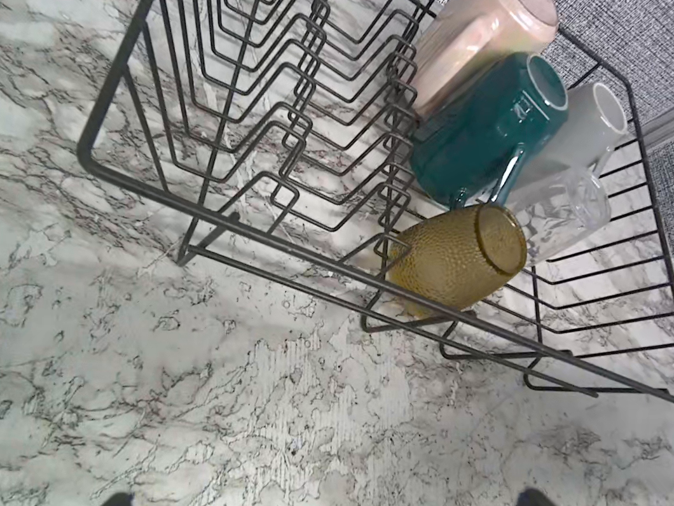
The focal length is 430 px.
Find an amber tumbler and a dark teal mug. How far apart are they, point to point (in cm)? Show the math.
Amber tumbler: at (466, 253), depth ≈ 28.1 cm
Dark teal mug: at (475, 144), depth ≈ 33.8 cm
Gap in the image plane ≈ 8.7 cm
Depth gap = 33.8 - 28.1 = 5.7 cm
Distance = √(gap in the image plane² + depth gap²) = √(8.7² + 5.7²) = 10.4 cm
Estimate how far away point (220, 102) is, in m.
0.340
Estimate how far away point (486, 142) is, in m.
0.331
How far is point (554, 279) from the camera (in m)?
0.493
